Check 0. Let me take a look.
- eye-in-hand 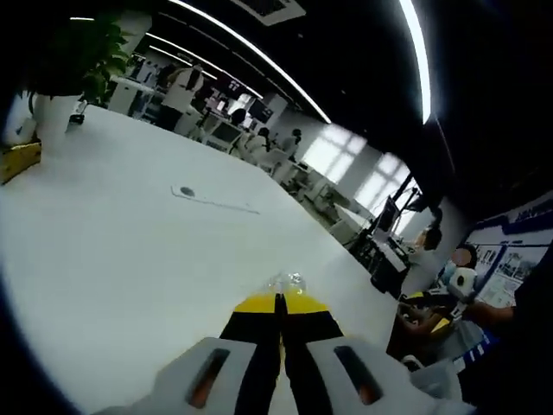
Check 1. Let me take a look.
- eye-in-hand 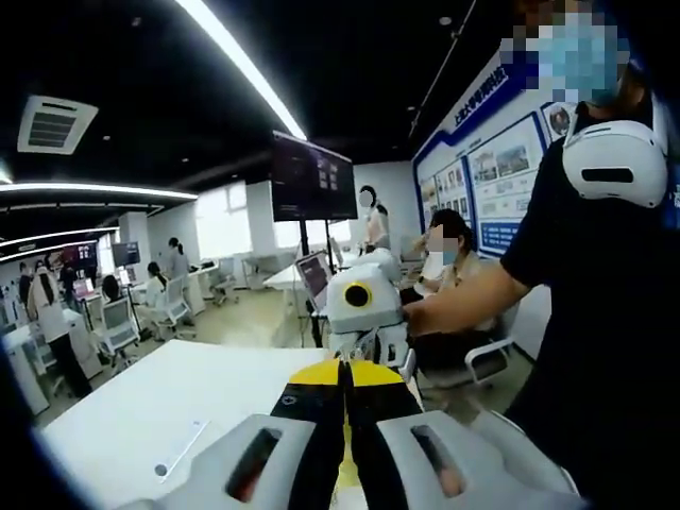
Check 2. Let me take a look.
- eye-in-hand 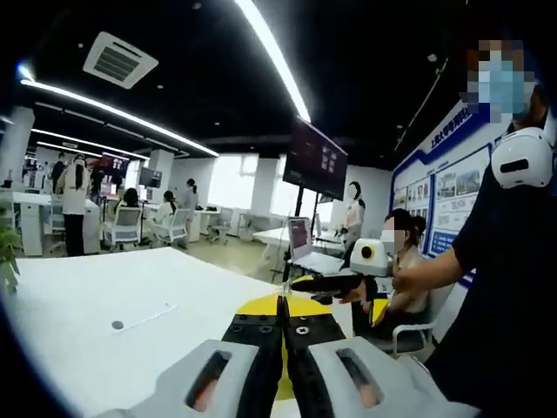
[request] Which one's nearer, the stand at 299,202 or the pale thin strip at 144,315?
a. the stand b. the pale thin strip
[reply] b
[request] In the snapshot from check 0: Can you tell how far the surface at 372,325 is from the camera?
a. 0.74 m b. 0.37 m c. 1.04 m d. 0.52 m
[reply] b
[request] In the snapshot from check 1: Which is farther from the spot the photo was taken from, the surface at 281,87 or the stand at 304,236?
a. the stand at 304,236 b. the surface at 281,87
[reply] b
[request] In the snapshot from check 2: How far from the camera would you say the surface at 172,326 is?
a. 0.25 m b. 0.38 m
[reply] b
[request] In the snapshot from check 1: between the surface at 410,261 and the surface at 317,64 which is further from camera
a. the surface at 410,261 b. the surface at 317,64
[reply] a
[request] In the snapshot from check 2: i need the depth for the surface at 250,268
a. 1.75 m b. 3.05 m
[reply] b
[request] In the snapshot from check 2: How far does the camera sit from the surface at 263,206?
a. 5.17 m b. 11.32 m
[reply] a
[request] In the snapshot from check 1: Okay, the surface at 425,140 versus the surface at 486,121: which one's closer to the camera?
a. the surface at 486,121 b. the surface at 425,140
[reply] a
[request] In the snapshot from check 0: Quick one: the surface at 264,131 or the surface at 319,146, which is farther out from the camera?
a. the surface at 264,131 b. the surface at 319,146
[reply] b
